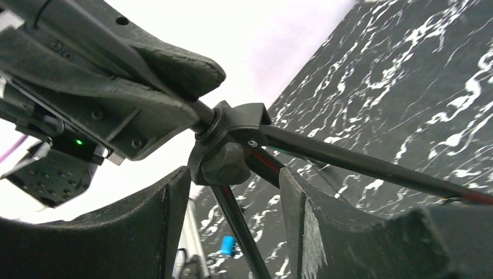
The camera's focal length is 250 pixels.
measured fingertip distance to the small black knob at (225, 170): 0.008 metres
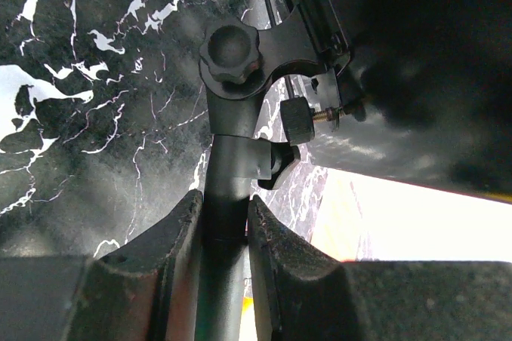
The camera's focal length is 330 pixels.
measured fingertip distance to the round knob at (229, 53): 0.065 metres
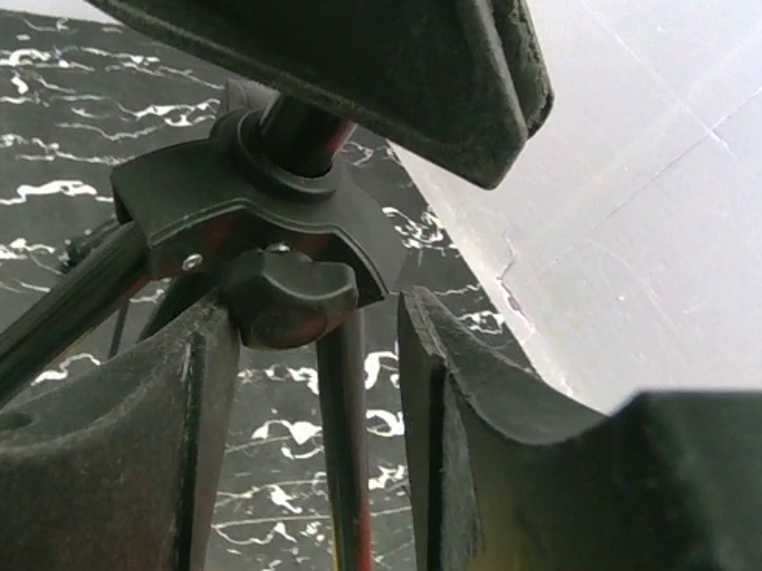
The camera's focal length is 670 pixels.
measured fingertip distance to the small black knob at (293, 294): 0.024 metres
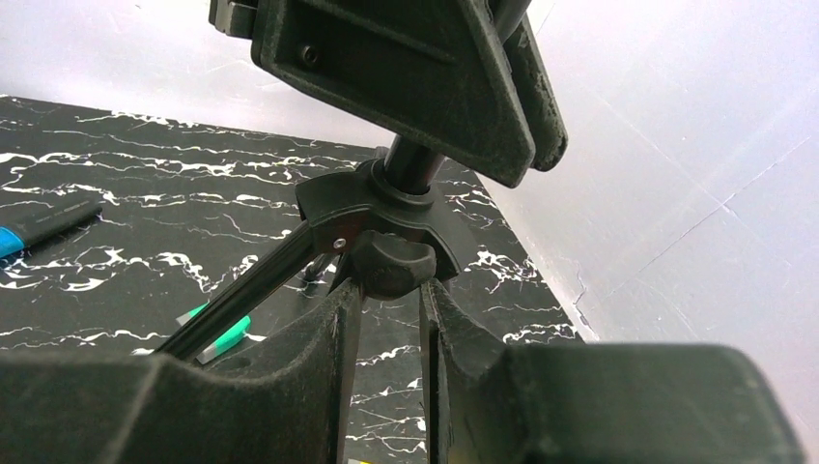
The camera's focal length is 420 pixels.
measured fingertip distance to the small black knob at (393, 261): 0.026 metres
